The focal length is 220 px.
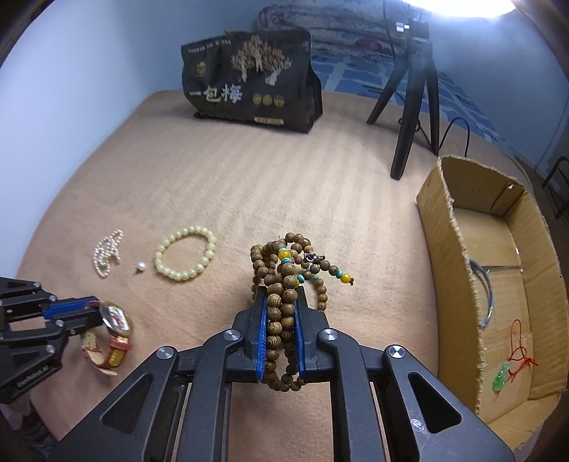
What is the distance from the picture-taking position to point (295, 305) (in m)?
0.100

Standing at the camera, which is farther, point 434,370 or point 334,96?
point 334,96

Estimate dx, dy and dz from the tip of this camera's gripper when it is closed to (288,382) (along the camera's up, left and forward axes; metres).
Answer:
(-0.040, -0.003, -0.032)

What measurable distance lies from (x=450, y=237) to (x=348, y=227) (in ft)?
0.303

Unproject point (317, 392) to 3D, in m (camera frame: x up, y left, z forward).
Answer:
(-0.108, -0.025, 0.121)

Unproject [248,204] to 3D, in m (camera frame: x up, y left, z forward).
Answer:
(0.032, 0.032, 0.215)

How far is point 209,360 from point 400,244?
0.180 m

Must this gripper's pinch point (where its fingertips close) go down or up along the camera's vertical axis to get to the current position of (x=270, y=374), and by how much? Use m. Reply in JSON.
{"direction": "down", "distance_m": 0.031}

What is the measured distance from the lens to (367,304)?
0.153 m

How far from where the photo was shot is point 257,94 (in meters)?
0.263

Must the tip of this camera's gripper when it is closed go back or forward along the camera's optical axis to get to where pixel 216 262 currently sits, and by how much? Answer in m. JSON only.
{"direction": "forward", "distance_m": 0.053}

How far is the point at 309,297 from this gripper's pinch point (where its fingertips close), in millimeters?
37

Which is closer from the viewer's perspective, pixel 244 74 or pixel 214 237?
pixel 214 237

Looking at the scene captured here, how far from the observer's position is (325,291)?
15.7 cm

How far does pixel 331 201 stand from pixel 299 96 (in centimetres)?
15.0

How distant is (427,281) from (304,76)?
26.3 centimetres

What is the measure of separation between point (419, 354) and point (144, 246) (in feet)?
0.888

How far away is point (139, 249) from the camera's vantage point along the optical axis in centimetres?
19.6

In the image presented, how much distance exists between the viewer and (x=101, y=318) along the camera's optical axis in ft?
0.408

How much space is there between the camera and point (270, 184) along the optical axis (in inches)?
8.96

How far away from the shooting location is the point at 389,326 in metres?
0.141

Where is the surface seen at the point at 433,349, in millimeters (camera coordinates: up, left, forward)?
(-90, -121, 124)

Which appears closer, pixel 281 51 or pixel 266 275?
pixel 266 275

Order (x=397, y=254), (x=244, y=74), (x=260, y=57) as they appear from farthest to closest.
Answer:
(x=244, y=74), (x=260, y=57), (x=397, y=254)

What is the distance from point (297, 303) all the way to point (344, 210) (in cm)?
12.9

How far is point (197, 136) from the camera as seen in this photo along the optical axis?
0.301 m

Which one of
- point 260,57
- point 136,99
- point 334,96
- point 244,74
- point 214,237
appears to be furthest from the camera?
point 136,99
